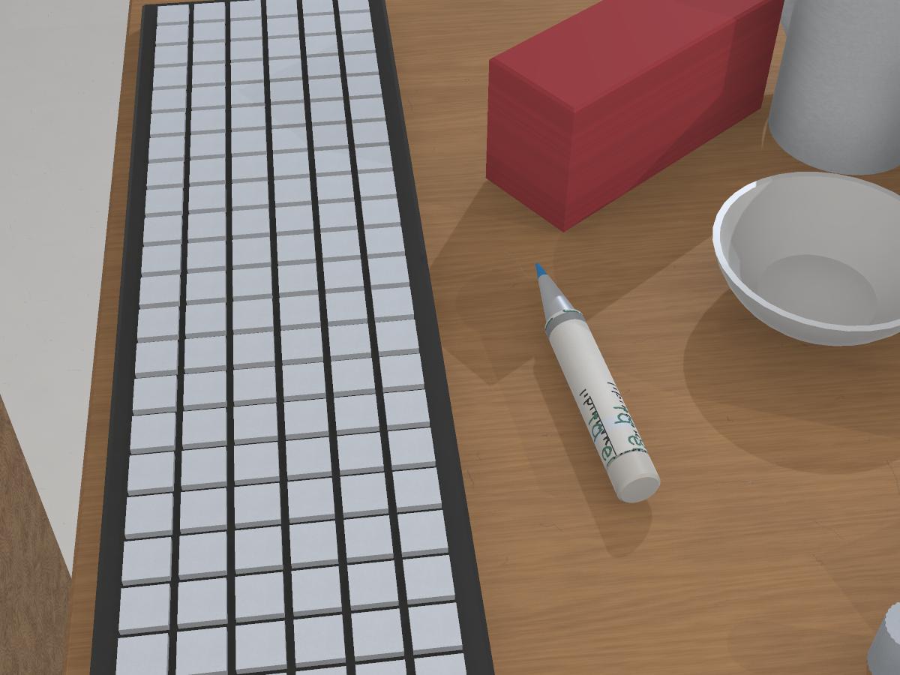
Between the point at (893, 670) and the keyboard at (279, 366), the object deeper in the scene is the keyboard at (279, 366).
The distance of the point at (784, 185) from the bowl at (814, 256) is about 34 mm.
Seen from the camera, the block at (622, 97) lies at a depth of 547 mm.
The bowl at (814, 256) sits 561 mm from the camera.
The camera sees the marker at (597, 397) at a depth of 488 mm.
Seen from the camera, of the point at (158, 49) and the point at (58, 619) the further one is the point at (58, 619).
